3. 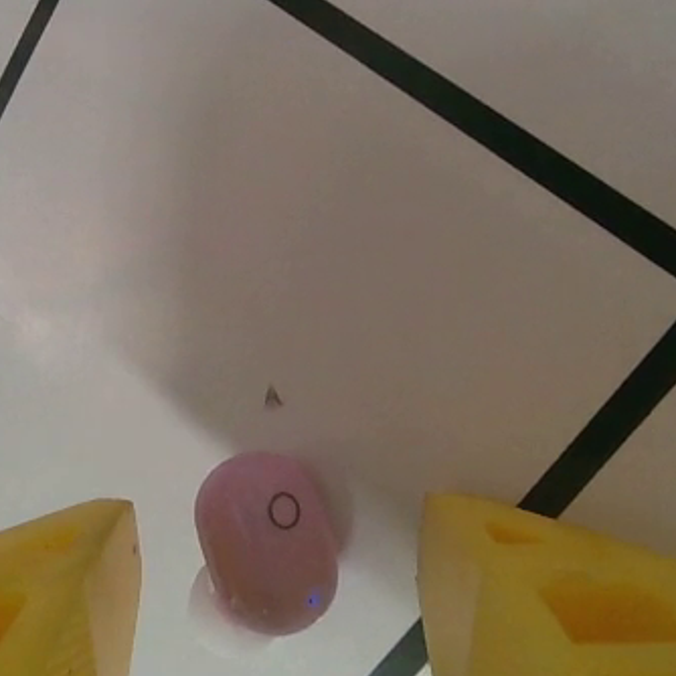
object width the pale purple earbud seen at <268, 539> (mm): 16
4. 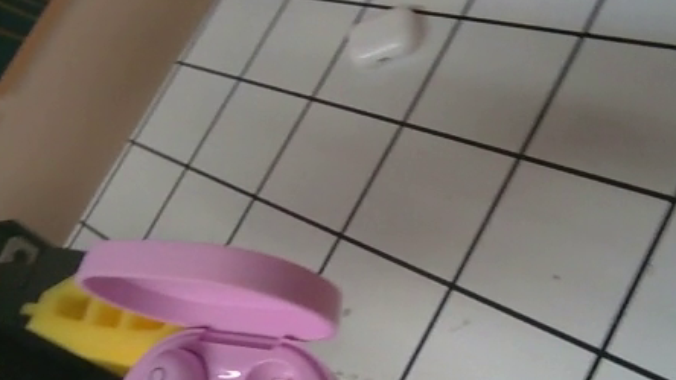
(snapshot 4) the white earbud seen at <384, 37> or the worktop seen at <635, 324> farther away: white earbud
